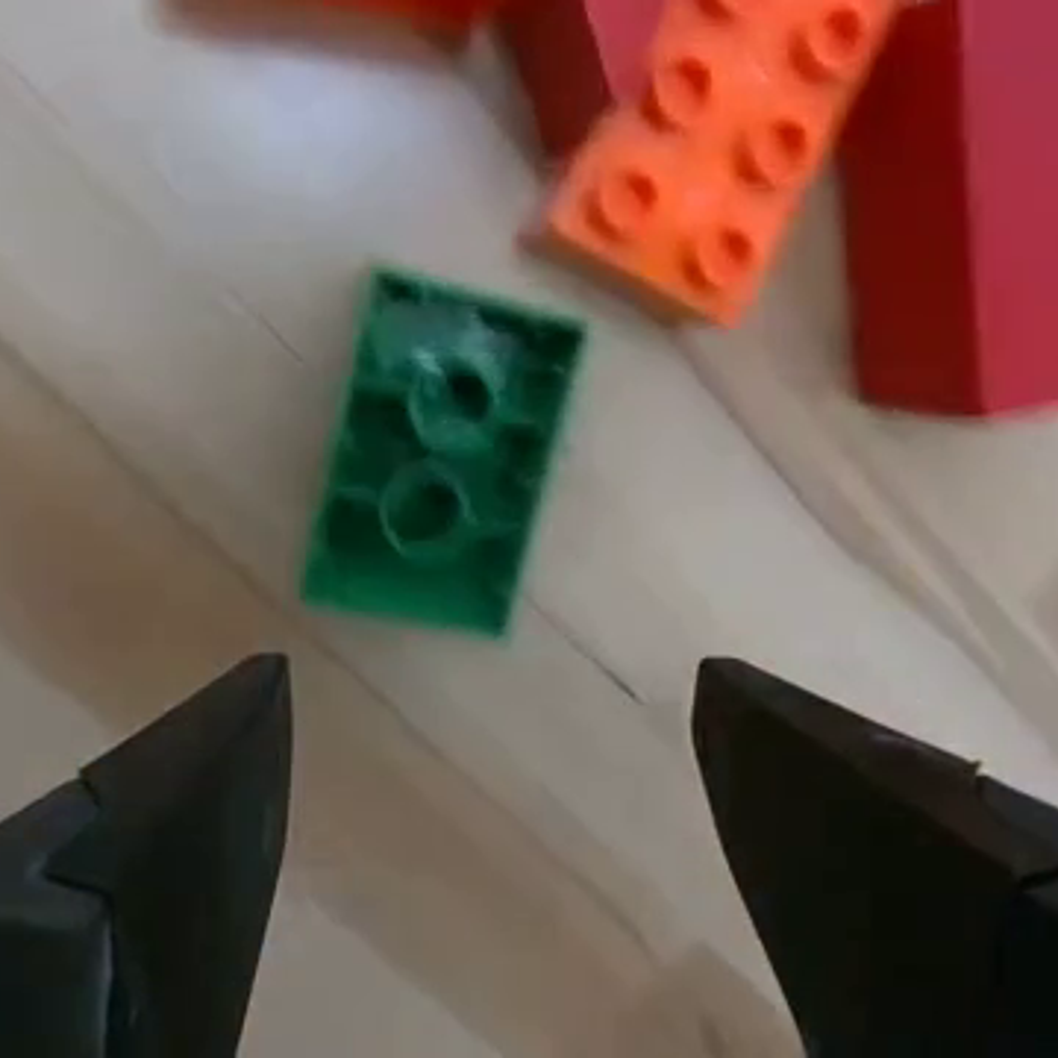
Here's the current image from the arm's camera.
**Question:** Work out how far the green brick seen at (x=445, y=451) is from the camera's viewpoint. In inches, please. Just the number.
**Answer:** 5

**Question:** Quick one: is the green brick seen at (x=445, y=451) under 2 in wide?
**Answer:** yes

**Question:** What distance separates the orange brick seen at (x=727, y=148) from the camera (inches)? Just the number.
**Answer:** 5

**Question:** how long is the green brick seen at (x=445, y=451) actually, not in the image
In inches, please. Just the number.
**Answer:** 2

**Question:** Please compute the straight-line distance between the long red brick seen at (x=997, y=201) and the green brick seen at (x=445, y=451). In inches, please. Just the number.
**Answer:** 3

